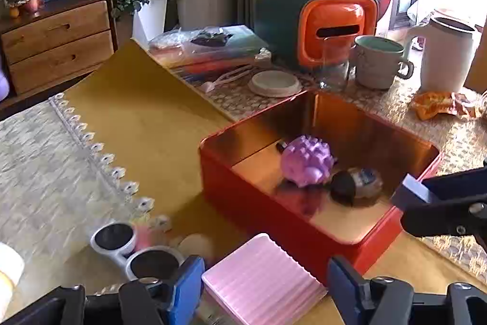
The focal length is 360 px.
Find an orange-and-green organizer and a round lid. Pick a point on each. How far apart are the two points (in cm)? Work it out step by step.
Orange-and-green organizer: pixel (315, 21), depth ≈ 53.9 cm
Round lid: pixel (275, 84), depth ≈ 55.8 cm
Difference across the image ≈ 12.2 cm
Depth difference = 55.8 - 53.9 = 1.9 cm
Total distance = √(difference across the image² + depth difference²) = √(12.2² + 1.9²) = 12.3 cm
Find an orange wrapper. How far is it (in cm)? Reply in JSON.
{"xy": [442, 105], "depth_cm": 51.1}
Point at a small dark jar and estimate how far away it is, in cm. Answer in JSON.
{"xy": [356, 184], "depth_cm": 35.3}
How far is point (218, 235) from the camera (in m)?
0.329
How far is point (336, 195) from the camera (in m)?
0.373
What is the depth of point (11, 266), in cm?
25.1
